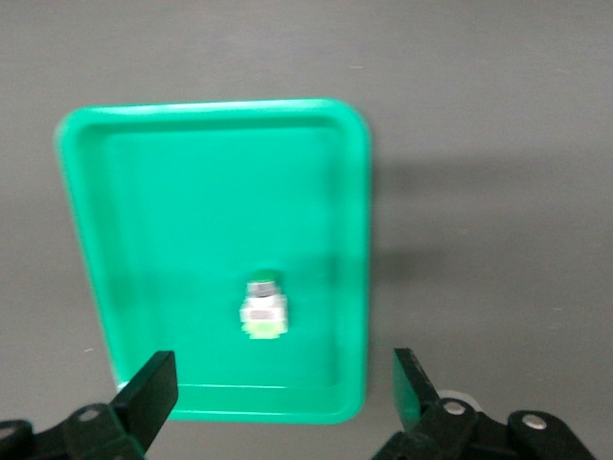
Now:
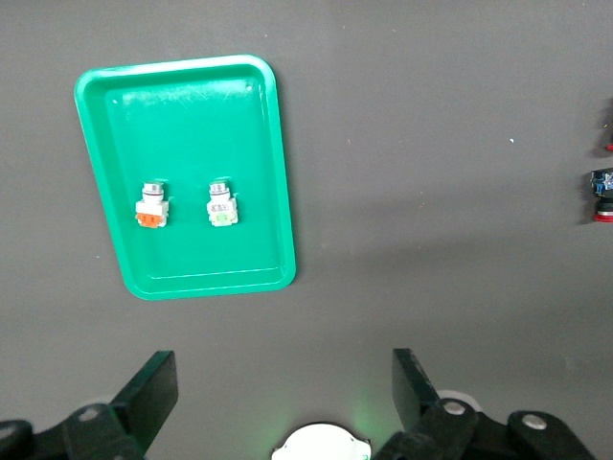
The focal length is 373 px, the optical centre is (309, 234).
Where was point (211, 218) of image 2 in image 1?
[248, 328]
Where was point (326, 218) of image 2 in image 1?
[413, 330]
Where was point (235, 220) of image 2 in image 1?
[282, 332]
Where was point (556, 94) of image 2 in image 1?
out of view
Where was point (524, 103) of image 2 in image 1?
out of view
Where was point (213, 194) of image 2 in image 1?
[254, 295]
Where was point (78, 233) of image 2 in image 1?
[61, 322]
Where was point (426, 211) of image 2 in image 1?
[562, 332]
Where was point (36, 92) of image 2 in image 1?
[7, 131]
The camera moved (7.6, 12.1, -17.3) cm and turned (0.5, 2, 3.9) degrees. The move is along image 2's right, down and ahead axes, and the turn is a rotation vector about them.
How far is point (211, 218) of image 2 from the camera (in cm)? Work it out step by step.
Same point in image 1: (248, 328)
Lens distortion: small
With the camera's turn undone = (248, 328) rotated by (-0.5, -2, -3.9) degrees = (241, 336)
Parallax in y = 336 - 218 = 118 px
Pixels from centre = 336 - 234 = 102 px
Depth = (focal length * move down - pixels from centre * move ahead) / parallax = (373 * 12.1 - 102 * (-17.3)) / 118 = (4513.3 - (-1764.6)) / 118 = 6277.9 / 118 = 53.2 cm
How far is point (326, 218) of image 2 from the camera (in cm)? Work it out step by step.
Same point in image 1: (413, 330)
Lens distortion: small
With the camera's turn undone = (413, 330) rotated by (-0.5, -2, -3.9) degrees = (406, 326)
Parallax in y = 326 - 218 = 108 px
Pixels from centre = 326 - 234 = 92 px
Depth = (focal length * move down - pixels from centre * move ahead) / parallax = (373 * 12.1 - 92 * (-17.3)) / 108 = (4513.3 - (-1591.6)) / 108 = 6104.9 / 108 = 56.5 cm
